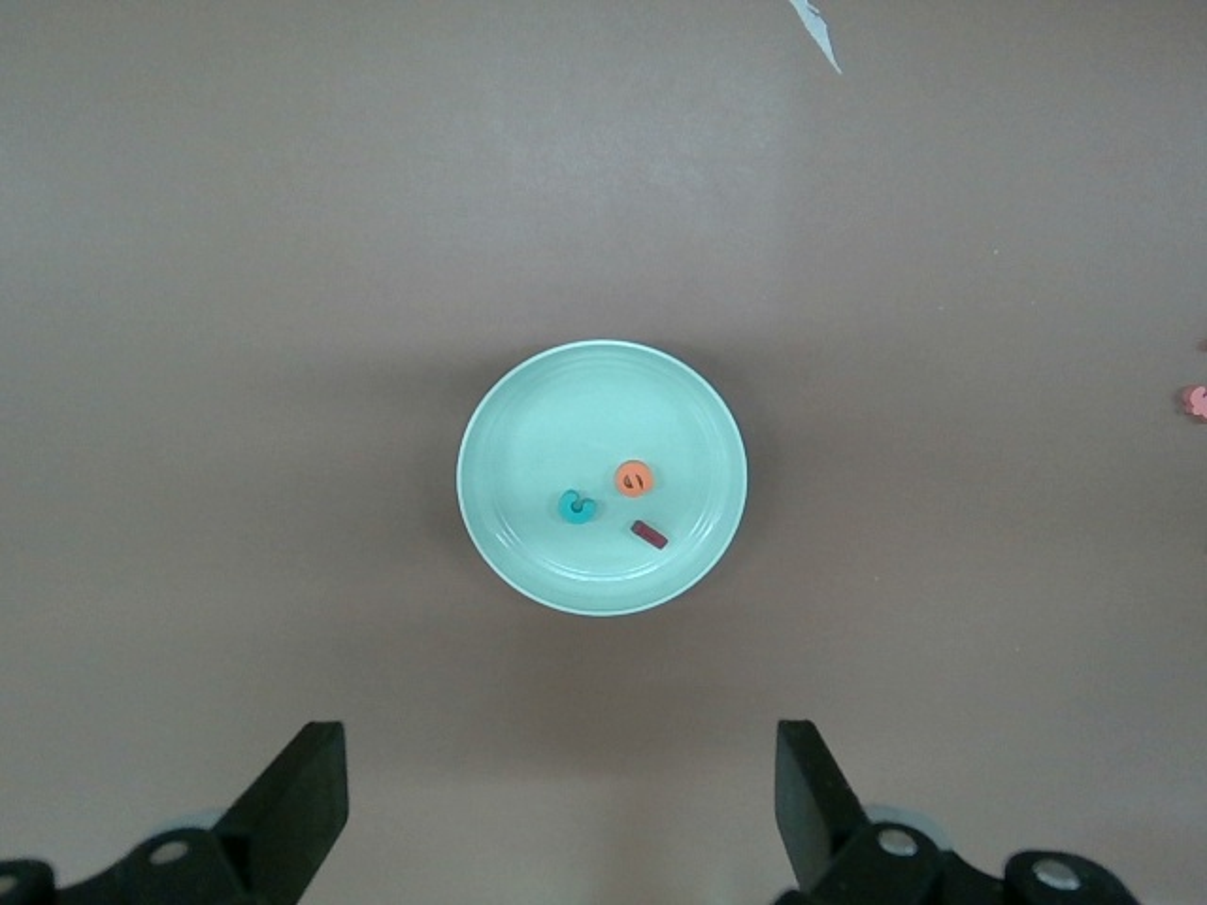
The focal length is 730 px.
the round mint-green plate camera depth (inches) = 19.9
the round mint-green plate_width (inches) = 7.7
